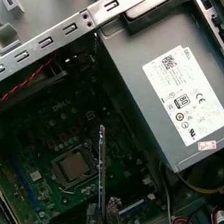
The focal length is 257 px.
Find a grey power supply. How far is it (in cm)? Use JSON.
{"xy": [171, 86], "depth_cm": 21.4}
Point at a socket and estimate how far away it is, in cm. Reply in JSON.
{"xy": [73, 168], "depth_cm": 35.5}
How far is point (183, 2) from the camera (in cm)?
20.3
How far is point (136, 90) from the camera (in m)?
0.215
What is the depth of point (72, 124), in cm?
35.9
